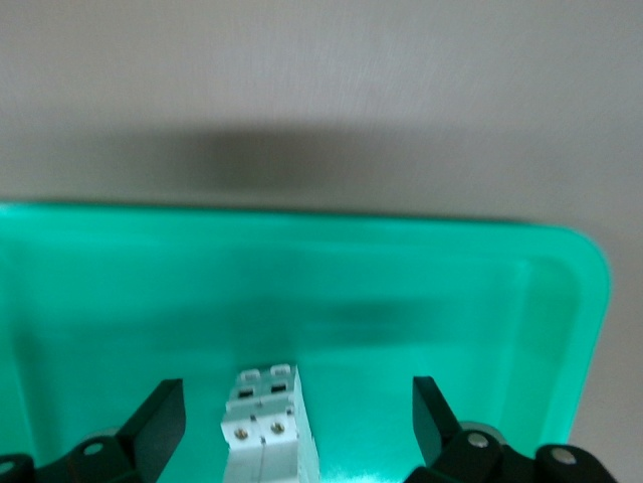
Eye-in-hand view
Operator: Find the breaker. Give the pixel, then the depth in cm. Not visible? Then just say skip.
Robot: 269,429, 18.6 cm
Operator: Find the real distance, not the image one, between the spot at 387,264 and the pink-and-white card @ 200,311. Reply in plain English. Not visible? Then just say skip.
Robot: skip
Operator: Estimate how far from the lens the spot at 393,348 is. Reply in plain English.
Robot: The spot at 393,348 appears at a camera distance of 22.2 cm.
